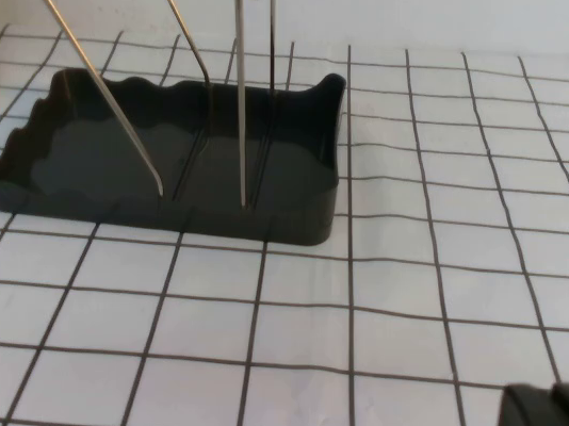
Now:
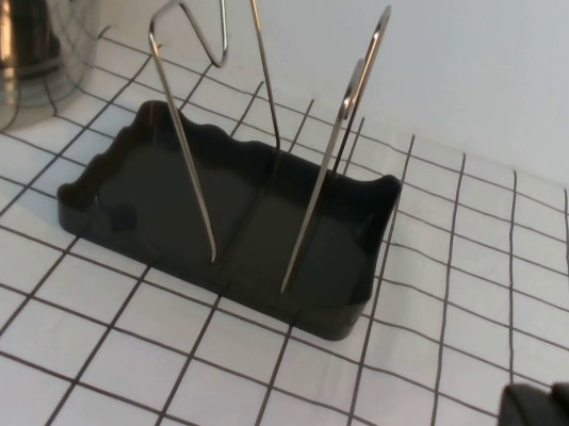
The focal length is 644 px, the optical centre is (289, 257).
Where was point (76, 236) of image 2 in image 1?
[12, 214]
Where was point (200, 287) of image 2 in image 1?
[159, 229]
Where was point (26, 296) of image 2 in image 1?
out of view
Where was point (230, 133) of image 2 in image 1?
[156, 84]
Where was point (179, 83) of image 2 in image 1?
[93, 55]
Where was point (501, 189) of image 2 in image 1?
[453, 70]
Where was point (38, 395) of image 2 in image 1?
[2, 369]
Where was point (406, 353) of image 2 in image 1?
[395, 237]
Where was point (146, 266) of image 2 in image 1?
[95, 224]
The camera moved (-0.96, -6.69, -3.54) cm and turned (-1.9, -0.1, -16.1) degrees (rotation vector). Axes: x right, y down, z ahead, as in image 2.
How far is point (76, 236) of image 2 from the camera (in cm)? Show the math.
In image 1: (12, 214)
Lens distortion: small
With the camera's turn undone = (12, 214) rotated by (1.9, 0.1, 16.1) degrees = (38, 117)
Parallax in y = 117 - 236 = -119 px
Pixels from centre = 117 - 257 = -140 px
Depth = (focal length * move down - pixels from centre * move ahead) / parallax = (644 * (-6.69) - (-140) * (-3.54)) / (-119) = (-4308.36 - 495.6) / (-119) = -4803.96 / (-119) = 40.4 cm
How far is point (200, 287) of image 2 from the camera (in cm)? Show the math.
In image 1: (159, 229)
Lens distortion: small
With the camera's turn undone = (159, 229) rotated by (1.9, 0.1, 16.1) degrees = (176, 173)
Parallax in y = 173 - 287 = -114 px
Pixels from centre = 173 - 257 = -84 px
Depth = (focal length * move down - pixels from centre * move ahead) / parallax = (644 * (-6.69) - (-84) * (-3.54)) / (-114) = (-4308.36 - 297.36) / (-114) = -4605.72 / (-114) = 40.4 cm
